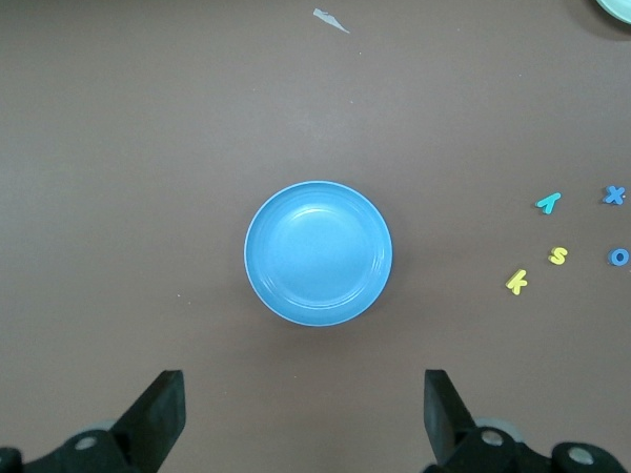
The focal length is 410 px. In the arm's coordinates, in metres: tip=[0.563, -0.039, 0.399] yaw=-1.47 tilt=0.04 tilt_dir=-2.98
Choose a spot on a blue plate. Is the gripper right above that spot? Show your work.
Blue plate: pixel (319, 251)
Going straight down, the gripper lands at: (323, 233)
Gap right in the picture ≈ -0.006 m
Gap up in the picture ≈ -0.024 m
Picture right, in the arm's axes = (cos(yaw), sin(yaw)) = (cos(-1.47), sin(-1.47)) = (0.101, -0.995)
Picture up, in the arm's axes = (-sin(yaw), cos(yaw)) = (0.995, 0.101)
Move = gap right × picture right + gap up × picture up = -0.006 × (0.101, -0.995) + (-0.024) × (0.995, 0.101) = (-0.024, 0.004) m
Target = tip + move = (0.563, -0.039) + (-0.024, 0.004) = (0.539, -0.035) m
Length of the move = √((-0.024)² + 0.004²) = 0.024 m
Lined up (within 0.02 m)? 0.024 ≥ 0.02, so no
